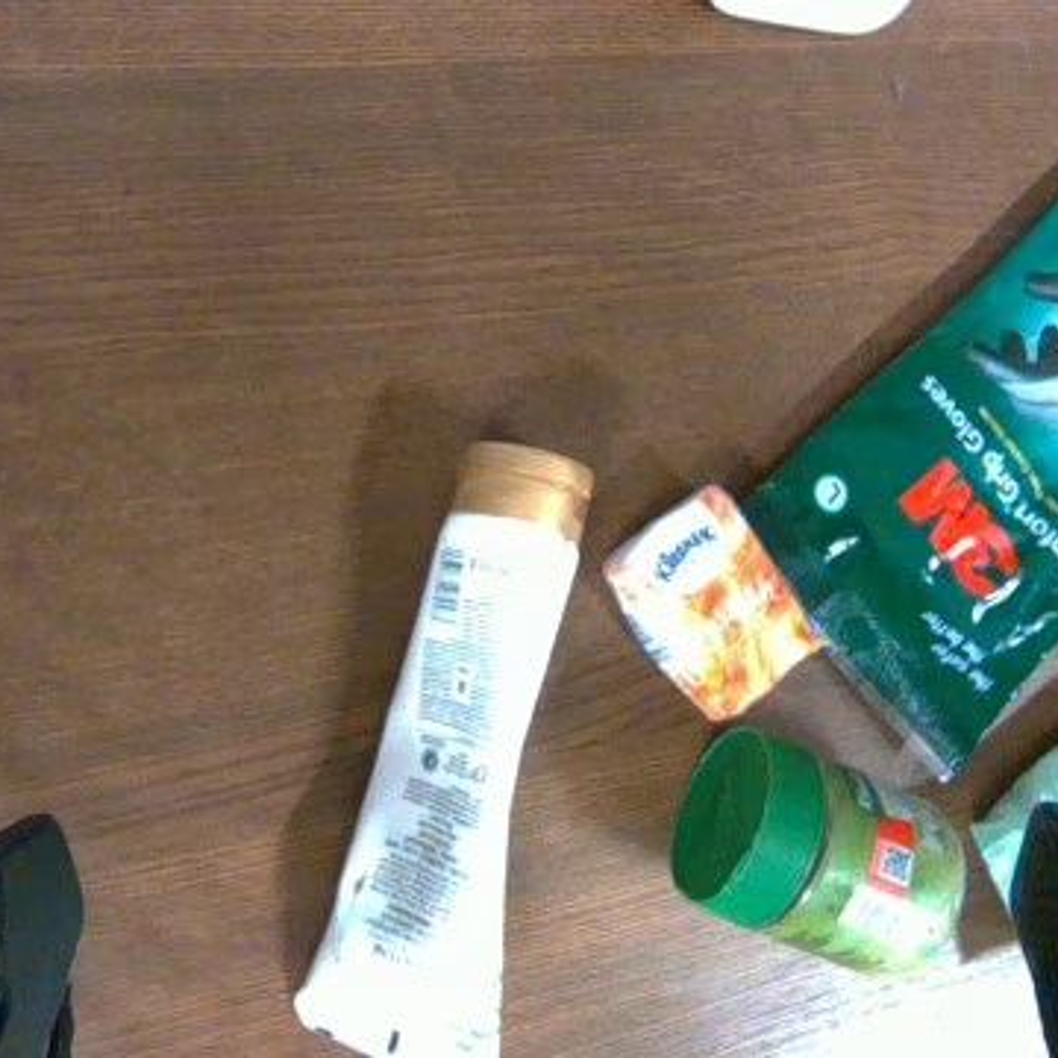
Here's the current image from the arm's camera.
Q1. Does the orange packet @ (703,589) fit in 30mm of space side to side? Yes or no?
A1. no

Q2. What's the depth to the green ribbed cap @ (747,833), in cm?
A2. Its depth is about 31.7cm.

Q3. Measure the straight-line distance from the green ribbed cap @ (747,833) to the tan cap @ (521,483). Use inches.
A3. Straight line: 5.5in.

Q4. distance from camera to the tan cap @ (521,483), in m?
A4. Its depth is about 0.322m.

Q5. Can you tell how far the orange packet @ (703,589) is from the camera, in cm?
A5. 35.2cm.

